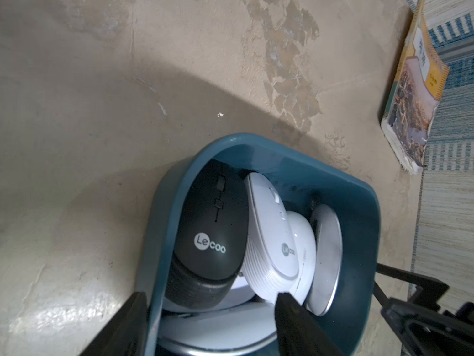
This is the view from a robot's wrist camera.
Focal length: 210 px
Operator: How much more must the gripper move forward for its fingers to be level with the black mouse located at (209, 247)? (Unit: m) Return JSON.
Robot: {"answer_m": 0.030}
